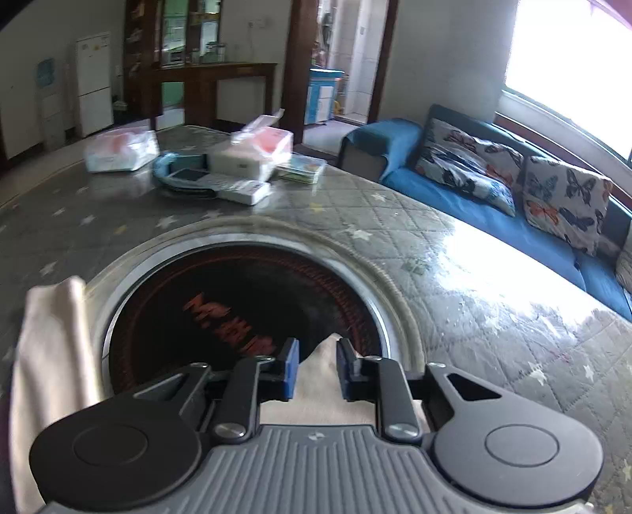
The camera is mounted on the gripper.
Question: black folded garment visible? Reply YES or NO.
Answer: NO

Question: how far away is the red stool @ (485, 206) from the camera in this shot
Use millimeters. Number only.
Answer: No red stool in view

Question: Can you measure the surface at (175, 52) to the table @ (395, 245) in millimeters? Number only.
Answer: 4743

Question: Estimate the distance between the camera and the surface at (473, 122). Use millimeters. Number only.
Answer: 1425

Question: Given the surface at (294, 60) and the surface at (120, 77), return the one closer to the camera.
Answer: surface at (294, 60)

